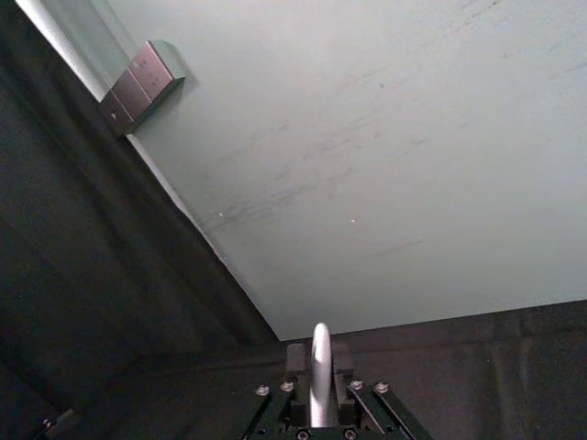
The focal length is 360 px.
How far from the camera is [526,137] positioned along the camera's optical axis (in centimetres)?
55.5

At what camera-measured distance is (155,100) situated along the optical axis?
2.621 ft

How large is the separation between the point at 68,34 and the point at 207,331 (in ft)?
2.684

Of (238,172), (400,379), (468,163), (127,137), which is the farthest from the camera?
(127,137)

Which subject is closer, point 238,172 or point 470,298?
point 470,298

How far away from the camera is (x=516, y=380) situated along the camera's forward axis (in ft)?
0.988

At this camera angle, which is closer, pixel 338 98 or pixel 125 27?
pixel 338 98

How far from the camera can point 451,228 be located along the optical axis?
2.225 feet

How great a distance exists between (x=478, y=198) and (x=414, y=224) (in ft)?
0.412

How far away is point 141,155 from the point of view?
0.933 meters

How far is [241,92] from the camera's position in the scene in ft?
2.392

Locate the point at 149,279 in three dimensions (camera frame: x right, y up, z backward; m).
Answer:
(-0.375, -0.153, -0.938)

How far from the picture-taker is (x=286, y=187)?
797 mm

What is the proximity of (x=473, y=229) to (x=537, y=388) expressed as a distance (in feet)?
1.359

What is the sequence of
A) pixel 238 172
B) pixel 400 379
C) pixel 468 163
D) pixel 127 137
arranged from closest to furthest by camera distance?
pixel 400 379 < pixel 468 163 < pixel 238 172 < pixel 127 137

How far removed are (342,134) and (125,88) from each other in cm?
50.5

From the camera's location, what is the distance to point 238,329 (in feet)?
3.302

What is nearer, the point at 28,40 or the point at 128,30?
the point at 128,30

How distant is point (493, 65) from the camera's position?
529 millimetres

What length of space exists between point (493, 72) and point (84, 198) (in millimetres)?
889

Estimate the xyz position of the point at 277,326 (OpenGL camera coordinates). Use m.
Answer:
(-0.045, -0.311, -1.054)

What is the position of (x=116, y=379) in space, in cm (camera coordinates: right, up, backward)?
(-41.2, -37.2, -83.4)

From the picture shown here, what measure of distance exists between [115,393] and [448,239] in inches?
29.93
